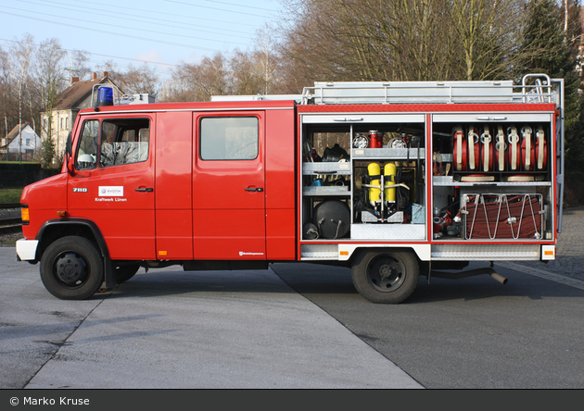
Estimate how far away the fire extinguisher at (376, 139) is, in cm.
756.6
